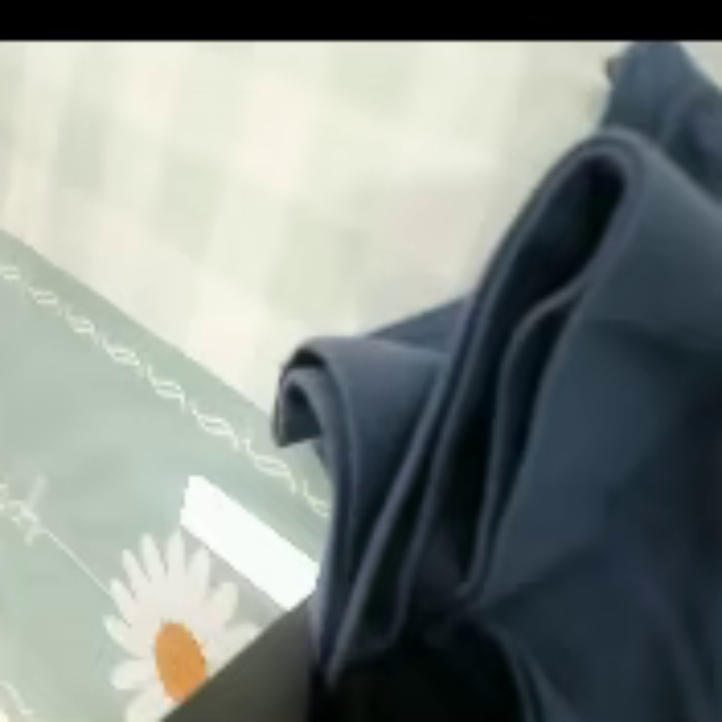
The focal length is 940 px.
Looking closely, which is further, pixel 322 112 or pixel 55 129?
pixel 55 129

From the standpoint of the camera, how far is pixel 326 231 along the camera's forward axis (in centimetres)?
36.4

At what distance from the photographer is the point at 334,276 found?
0.362 meters

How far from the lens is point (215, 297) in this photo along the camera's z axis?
0.409 m

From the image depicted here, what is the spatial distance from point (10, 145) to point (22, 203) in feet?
0.109

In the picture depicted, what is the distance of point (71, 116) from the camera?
479 mm

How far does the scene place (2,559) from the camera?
549mm

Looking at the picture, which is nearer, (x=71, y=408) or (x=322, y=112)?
(x=322, y=112)

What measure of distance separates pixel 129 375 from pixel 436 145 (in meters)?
0.203

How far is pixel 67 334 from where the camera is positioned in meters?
0.489

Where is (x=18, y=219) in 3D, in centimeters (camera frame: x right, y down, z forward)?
(-18.8, -7.8, 51.8)

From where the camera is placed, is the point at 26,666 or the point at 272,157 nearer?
the point at 272,157

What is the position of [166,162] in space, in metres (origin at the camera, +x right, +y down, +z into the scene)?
(-0.088, -0.089, 0.429)

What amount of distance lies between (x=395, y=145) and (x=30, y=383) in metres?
0.277

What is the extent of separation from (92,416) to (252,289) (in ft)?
0.452

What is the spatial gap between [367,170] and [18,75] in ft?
0.855

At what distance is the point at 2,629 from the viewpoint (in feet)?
1.818

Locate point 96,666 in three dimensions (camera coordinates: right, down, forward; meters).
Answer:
(-0.141, 0.163, 0.485)

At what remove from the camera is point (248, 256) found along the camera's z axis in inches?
15.50

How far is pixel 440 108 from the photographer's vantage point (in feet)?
1.071

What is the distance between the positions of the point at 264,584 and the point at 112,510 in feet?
0.380
